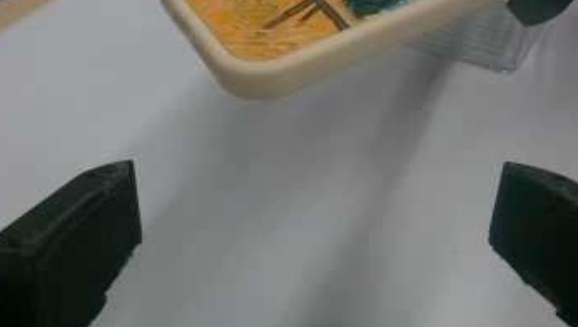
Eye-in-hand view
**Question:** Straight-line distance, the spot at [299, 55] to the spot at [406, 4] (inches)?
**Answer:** 1.5

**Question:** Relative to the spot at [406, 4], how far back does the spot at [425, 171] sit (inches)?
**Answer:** 3.8

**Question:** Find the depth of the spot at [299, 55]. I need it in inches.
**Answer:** 3.8

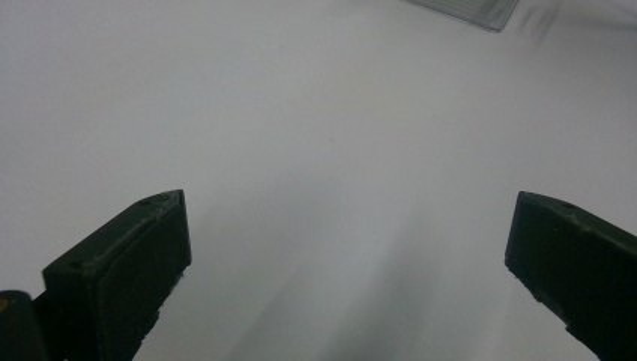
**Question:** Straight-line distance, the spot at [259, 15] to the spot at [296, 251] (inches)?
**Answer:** 8.7

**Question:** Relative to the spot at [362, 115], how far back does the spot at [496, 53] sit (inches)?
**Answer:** 2.3

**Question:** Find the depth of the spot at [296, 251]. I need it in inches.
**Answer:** 6.0

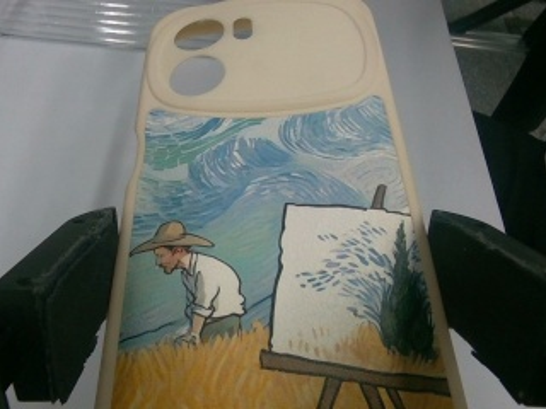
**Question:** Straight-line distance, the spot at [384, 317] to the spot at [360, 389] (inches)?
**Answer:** 0.6

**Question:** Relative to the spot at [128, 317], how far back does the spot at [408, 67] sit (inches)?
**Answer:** 9.3

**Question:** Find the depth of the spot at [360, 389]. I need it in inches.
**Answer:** 2.8

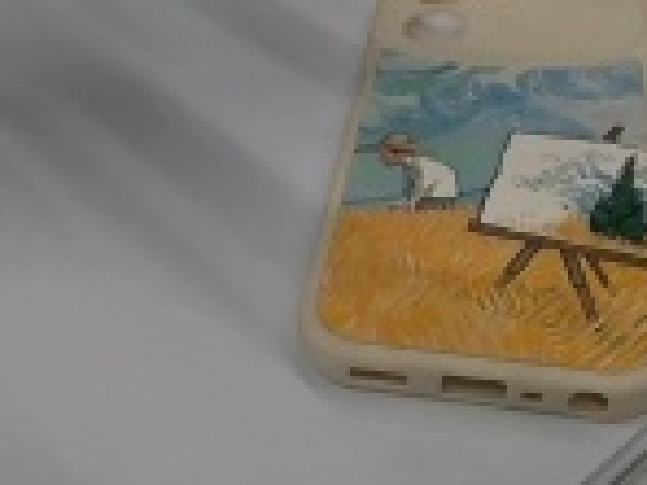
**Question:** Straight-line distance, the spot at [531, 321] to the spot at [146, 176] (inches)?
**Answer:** 4.5

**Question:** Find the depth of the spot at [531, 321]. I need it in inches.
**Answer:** 8.2

